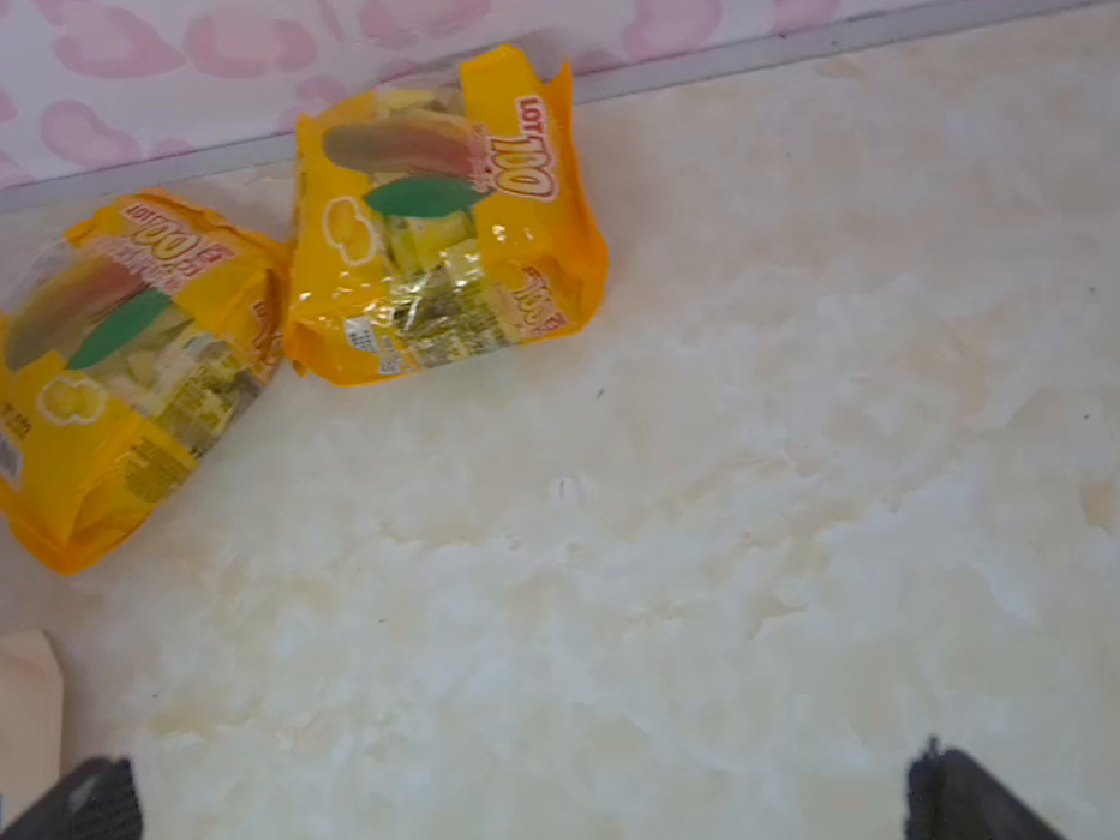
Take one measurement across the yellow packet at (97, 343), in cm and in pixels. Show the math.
Actual size ≈ 13.0 cm
Edges: (26, 277), (209, 448)
Apparent size = √((209 − 26)² + (448 − 277)²) = 250 px
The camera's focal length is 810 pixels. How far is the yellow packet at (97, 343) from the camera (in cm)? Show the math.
Distance = focal length × actual size ÷ apparent size = 810 × 13.0 ÷ 250 = 42.1 cm
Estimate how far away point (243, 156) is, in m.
0.52
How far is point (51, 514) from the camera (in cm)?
37.3
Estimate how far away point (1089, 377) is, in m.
0.35
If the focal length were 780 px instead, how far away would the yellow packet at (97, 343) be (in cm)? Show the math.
Distance = focal length × actual size ÷ apparent size = 780 × 13.0 ÷ 250 = 40.6 cm
